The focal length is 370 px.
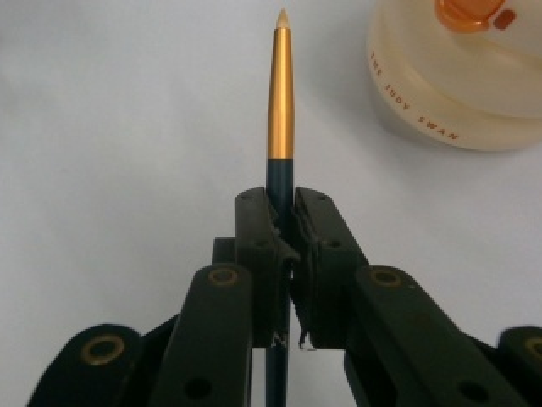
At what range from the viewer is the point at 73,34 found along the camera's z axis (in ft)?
0.674

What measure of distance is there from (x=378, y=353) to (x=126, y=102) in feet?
0.597

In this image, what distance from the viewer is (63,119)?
19.4 cm

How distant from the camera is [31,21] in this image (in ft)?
0.686

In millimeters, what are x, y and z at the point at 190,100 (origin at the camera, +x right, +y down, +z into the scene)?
(-43, -54, 192)

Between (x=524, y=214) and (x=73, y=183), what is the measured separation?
0.217m

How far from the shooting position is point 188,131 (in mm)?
189

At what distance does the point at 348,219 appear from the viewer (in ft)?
0.572

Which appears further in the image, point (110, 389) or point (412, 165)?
point (412, 165)

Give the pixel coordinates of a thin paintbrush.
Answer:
(280, 94)

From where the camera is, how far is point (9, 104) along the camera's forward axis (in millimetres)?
198

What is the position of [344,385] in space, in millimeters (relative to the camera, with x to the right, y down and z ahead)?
(31, 78, 159)

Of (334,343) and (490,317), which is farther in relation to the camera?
(490,317)

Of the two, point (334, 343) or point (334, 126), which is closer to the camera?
point (334, 343)

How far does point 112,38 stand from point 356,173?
15.5cm

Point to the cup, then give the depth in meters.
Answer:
(481, 77), 0.125 meters

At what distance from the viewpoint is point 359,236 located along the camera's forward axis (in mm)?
172

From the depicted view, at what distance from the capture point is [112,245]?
0.586ft

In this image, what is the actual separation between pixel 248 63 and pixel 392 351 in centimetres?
17.1
